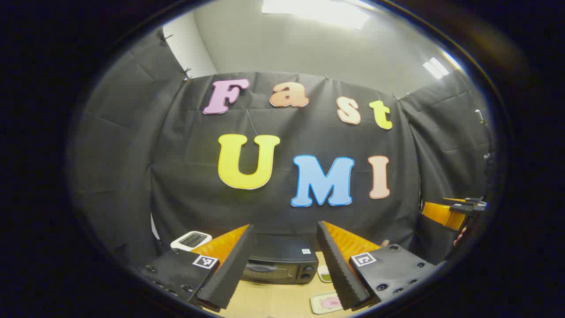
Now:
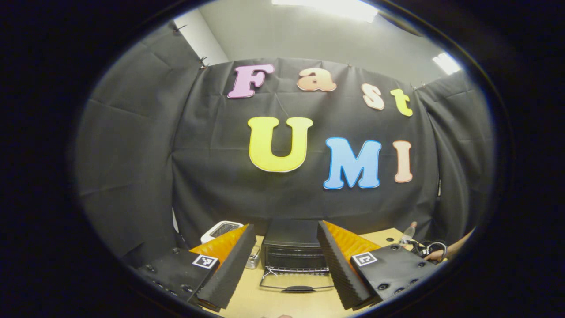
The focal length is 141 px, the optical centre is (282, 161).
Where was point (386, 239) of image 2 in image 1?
hidden
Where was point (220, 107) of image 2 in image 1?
[196, 122]
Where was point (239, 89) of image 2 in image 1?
[214, 105]
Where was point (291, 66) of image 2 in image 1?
[267, 81]
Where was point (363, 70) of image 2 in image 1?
[342, 83]
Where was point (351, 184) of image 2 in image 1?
[320, 202]
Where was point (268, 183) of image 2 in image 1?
[236, 199]
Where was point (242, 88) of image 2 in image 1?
[217, 104]
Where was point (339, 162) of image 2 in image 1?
[307, 180]
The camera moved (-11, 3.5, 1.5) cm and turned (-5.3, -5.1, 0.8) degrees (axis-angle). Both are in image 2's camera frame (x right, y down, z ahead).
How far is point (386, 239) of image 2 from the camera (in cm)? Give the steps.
Same point in image 1: hidden, so can't triangulate
Depth: about 54.3 cm
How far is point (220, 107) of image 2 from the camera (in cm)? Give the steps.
Same point in image 1: (196, 122)
Lens distortion: too large to triangulate
Depth: about 78.1 cm
